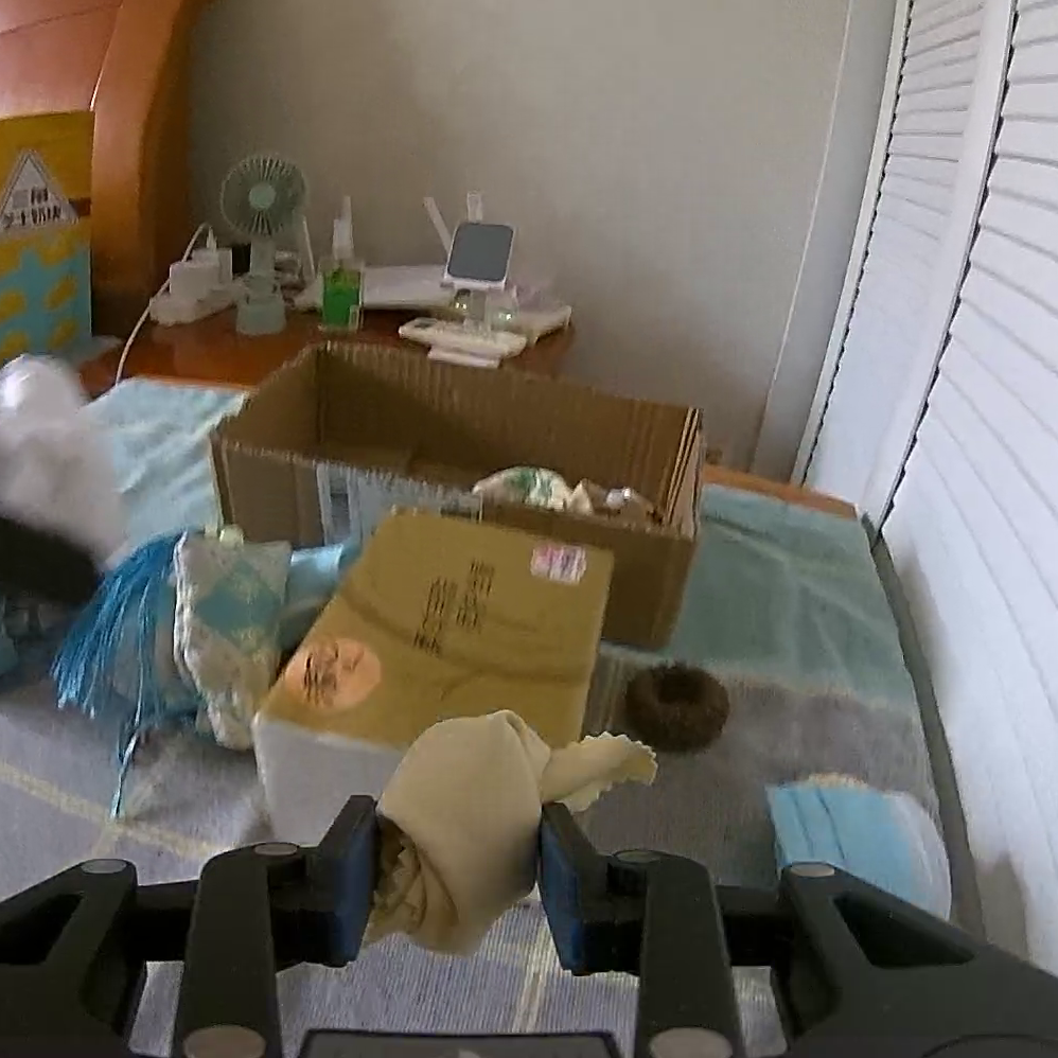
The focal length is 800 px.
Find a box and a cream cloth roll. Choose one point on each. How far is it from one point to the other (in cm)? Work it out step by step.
Box: pixel (454, 619), depth ≈ 26.6 cm
Cream cloth roll: pixel (472, 781), depth ≈ 12.6 cm
Difference across the image ≈ 3.0 cm
Depth difference = 26.6 - 12.6 = 14.0 cm
Straight-line distance = √(difference across the image² + depth difference²) = √(3.0² + 14.0²) = 14.3 cm
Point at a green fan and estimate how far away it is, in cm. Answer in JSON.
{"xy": [265, 183], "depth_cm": 76.3}
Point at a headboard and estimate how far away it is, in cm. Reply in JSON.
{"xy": [83, 16], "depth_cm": 73.8}
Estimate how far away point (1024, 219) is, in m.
0.294
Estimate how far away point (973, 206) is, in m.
0.354
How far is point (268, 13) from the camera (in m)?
0.803
